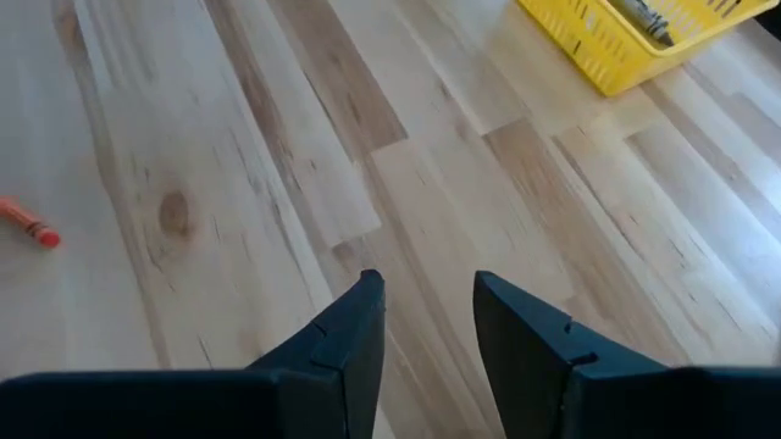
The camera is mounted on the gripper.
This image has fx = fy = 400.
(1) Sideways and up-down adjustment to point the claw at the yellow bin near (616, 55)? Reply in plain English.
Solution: Pointing the fingers straight at the yellow bin calls for a shift of 13.2 cm right and 6.7 cm up.
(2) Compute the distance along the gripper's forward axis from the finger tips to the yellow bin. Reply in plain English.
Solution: The remaining forward travel before the fingers are even with the yellow bin is 18.2 cm.
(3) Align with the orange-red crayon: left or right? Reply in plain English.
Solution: For alignment with the orange-red crayon, the direction of travel is left.
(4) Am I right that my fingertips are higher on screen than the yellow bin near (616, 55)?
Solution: No.
